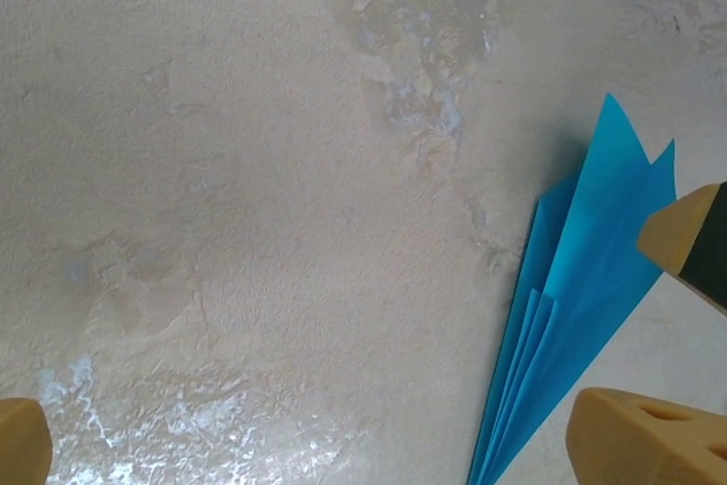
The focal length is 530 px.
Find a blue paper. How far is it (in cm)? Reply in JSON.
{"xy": [586, 276], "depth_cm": 24.7}
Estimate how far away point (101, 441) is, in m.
0.148
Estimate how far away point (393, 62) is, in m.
0.207
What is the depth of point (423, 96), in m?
0.215
